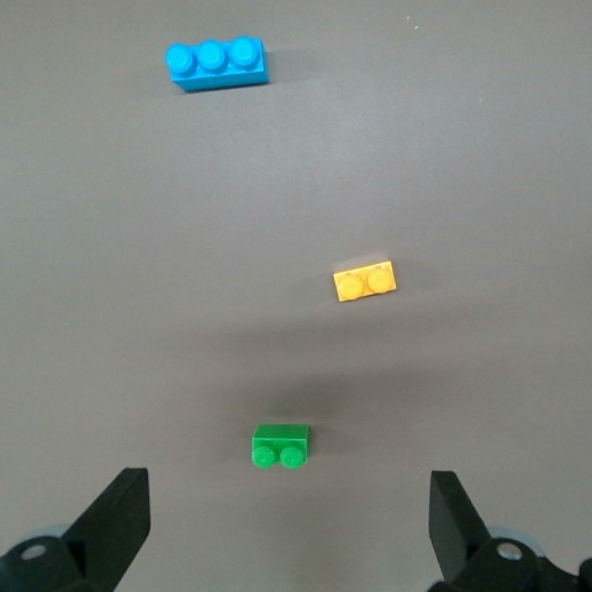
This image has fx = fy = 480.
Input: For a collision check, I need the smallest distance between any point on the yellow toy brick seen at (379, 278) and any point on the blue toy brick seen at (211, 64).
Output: 0.21 m
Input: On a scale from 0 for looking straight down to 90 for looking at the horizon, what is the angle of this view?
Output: 10 deg
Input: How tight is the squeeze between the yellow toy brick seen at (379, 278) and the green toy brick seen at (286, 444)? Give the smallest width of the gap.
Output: 0.16 m
